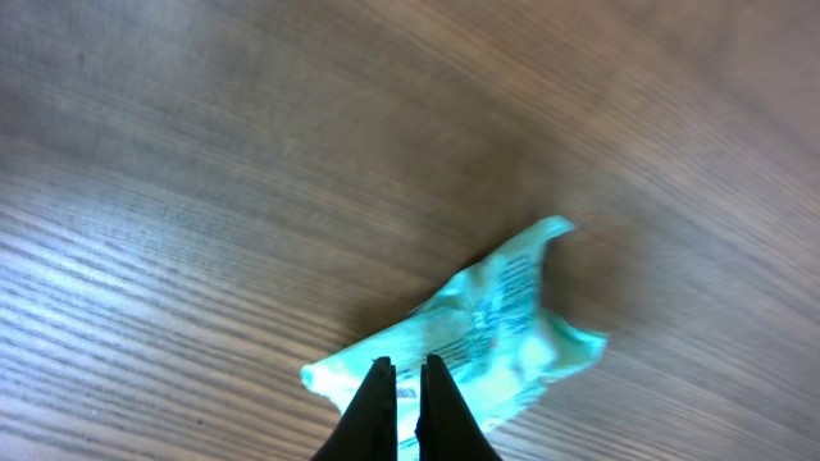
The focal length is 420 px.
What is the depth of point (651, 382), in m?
0.234
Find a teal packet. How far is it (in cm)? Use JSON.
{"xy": [508, 346], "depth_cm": 15.6}
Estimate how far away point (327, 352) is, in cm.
19.2
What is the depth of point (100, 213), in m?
0.156
